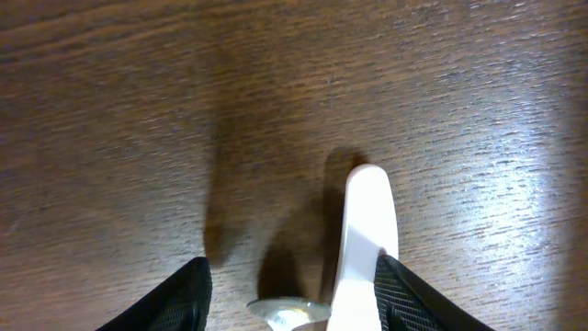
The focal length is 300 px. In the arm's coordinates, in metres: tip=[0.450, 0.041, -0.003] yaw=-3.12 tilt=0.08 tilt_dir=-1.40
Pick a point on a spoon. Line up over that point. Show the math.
Spoon: at (288, 313)
Going straight down, the gripper lands at: (291, 258)
Offset right in the picture ≈ 0.000 m
Offset up in the picture ≈ -0.020 m
Picture right, in the arm's axes = (cos(yaw), sin(yaw)) = (cos(-3.12), sin(-3.12)) = (-1.000, -0.022)
Picture up, in the arm's axes = (-sin(yaw), cos(yaw)) = (0.022, -1.000)
Move = offset right × picture right + offset up × picture up = 0.000 × (-1.000, -0.022) + (-0.020) × (0.022, -1.000) = (0.000, 0.020) m
Target = tip + move = (0.450, 0.041) + (0.000, 0.020) = (0.450, 0.061) m
Length of the move = √(0.000² + 0.020²) = 0.02000 m
Lined up before moving (within 0.02 m)? 0.02000 ≥ 0.02, so no
